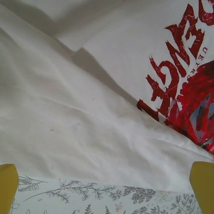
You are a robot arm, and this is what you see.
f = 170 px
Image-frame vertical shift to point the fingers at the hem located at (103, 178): down
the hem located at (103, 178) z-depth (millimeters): 218
